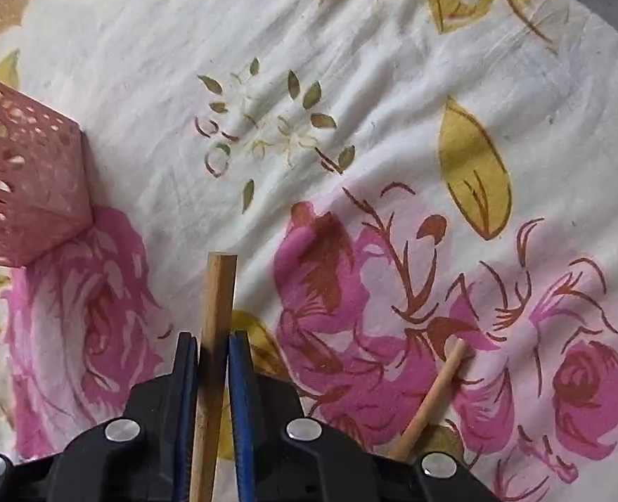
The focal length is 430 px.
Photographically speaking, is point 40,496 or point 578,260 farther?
point 578,260

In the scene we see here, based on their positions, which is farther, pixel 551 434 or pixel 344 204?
pixel 344 204

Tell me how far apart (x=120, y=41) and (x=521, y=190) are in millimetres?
225

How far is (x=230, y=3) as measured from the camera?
0.638 feet

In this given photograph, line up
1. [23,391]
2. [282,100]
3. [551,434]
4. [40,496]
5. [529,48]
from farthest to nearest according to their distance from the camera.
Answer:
[23,391], [282,100], [529,48], [551,434], [40,496]

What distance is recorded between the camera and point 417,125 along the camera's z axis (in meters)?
0.15

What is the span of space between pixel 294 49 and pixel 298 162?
0.05 meters

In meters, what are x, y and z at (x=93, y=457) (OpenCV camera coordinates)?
(-0.036, 0.037, 0.064)

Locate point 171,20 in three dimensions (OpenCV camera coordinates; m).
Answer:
(-0.071, -0.128, 0.207)

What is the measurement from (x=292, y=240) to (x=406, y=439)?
8.2 cm

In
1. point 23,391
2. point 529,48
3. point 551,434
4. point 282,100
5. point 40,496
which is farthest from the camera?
point 23,391

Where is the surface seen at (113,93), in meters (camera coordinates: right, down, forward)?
(-0.105, -0.089, 0.212)

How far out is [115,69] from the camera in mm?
215

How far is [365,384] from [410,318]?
2.7 cm

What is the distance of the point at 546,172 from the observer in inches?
5.29

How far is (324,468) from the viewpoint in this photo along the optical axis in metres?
0.07

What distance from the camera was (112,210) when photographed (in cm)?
19.7

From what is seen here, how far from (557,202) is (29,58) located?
1.110 feet

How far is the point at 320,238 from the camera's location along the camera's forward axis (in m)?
0.16

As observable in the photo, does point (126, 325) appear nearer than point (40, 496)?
No

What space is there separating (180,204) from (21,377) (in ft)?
0.47

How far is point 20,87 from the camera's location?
246 mm

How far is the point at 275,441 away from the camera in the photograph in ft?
0.26
